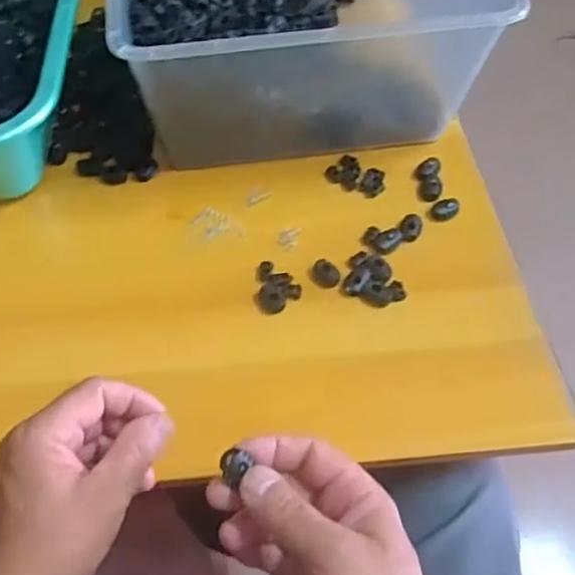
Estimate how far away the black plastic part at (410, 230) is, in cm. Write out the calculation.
Opposite edges: (410, 213), (410, 242)
Physical span: about 2.3 cm
Span in pixels = 242 - 213 = 29 px
Focal length: about 690 px
Depth = focal length * physical span / span in pixels = 690 * 2.3 / 29 = 54.7 cm
